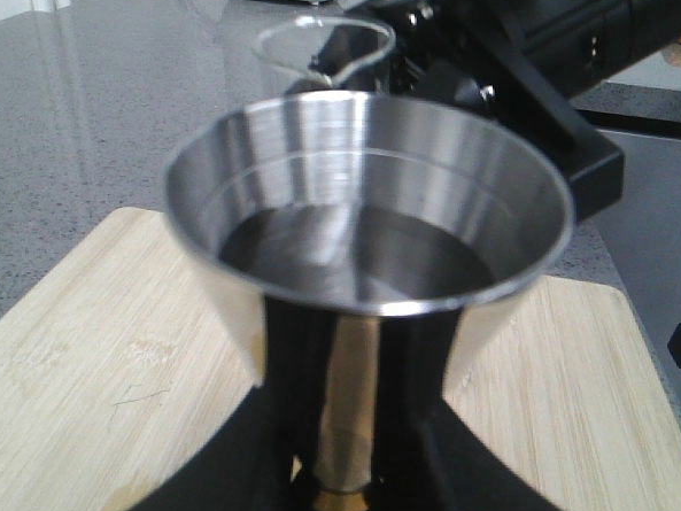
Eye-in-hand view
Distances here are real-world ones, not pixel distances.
Pixel (521,358) lies at a distance from pixel (0,469) of about 20 centimeters.
Of pixel (121,164) and pixel (459,88), the camera is closer to pixel (459,88).
Looking through the camera, pixel (0,469) is about 19 centimeters away.
Of pixel (17,82) and pixel (64,285), the one nearer the lens is pixel (64,285).
The estimated depth of pixel (510,128) from the camera is 18 centimeters.
The direct distance between pixel (510,128) and pixel (17,82) works out to 49 centimeters.
Seen from the camera, pixel (521,358) lies at a depth of 25 centimeters.
